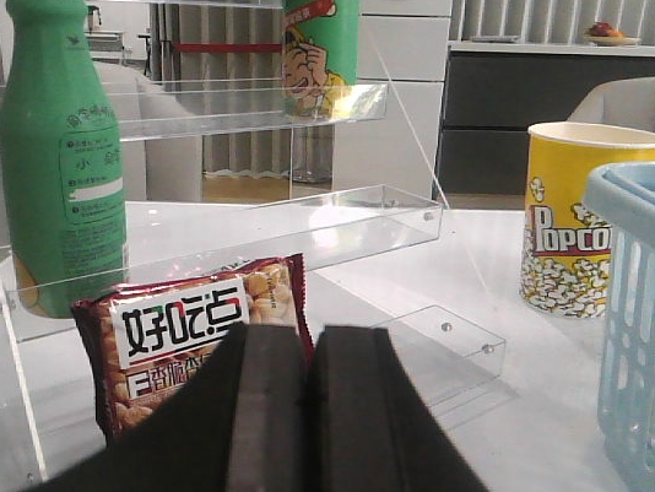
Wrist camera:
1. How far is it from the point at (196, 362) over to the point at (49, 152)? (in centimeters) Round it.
around 14 cm
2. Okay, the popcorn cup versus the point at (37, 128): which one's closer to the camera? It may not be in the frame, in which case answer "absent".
the point at (37, 128)
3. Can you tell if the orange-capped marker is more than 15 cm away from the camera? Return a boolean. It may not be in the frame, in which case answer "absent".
absent
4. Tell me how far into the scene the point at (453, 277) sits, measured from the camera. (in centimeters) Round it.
around 69 cm
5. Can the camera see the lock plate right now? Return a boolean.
false
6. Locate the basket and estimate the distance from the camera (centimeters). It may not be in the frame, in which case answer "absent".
(653, 333), 34 cm
